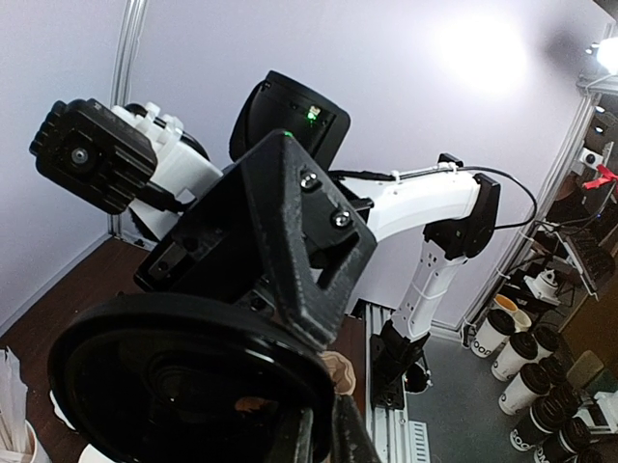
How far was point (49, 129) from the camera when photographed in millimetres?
96

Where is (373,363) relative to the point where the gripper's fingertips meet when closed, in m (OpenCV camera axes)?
(0.116, 0.205, 0.555)

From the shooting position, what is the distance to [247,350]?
0.07 meters

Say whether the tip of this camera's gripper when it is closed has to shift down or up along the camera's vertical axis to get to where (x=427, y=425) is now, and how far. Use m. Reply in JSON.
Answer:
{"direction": "down", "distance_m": 0.310}

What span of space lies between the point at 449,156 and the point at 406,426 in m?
0.48

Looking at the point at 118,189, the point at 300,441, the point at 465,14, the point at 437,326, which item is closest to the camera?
the point at 300,441

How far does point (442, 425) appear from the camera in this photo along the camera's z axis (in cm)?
55.1

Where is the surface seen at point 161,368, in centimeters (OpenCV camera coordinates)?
(-4.4, 3.6, 7.9)

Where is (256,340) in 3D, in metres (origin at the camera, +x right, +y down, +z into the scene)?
(-0.014, 0.022, 0.070)

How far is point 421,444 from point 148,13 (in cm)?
107.3

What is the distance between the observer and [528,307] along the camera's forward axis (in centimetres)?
117.5

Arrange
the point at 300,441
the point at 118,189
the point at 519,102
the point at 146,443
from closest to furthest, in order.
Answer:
1. the point at 300,441
2. the point at 146,443
3. the point at 118,189
4. the point at 519,102

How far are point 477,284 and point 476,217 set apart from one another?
0.48 meters

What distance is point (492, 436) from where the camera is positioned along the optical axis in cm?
54.1

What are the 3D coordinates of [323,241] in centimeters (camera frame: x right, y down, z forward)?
(0.2, 0.0, 13.1)

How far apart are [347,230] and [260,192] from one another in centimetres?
4.3

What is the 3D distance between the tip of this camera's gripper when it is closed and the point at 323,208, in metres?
0.08

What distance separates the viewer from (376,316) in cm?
80.3

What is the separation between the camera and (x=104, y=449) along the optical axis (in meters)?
0.08

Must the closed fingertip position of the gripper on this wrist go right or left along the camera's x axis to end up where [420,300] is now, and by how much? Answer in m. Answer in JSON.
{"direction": "right", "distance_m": 0.163}

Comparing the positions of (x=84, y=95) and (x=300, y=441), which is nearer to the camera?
(x=300, y=441)

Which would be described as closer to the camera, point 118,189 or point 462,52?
point 118,189

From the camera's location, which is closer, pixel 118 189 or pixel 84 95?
pixel 118 189

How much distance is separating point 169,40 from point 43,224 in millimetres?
482

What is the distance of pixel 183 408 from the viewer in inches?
3.45

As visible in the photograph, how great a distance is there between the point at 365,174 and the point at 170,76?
569 mm

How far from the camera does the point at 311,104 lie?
19.3 centimetres
